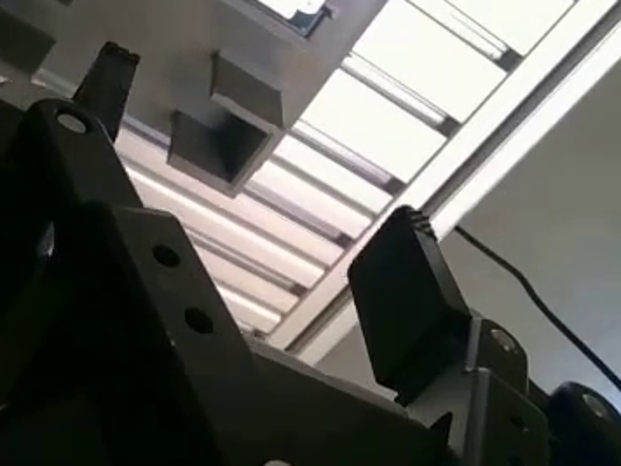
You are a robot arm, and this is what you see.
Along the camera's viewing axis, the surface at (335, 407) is 3 inches out.
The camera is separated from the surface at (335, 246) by 14 inches.
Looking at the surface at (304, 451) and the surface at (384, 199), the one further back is the surface at (384, 199).
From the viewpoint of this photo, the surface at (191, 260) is 3 inches away.
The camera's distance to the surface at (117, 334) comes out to 3 inches.
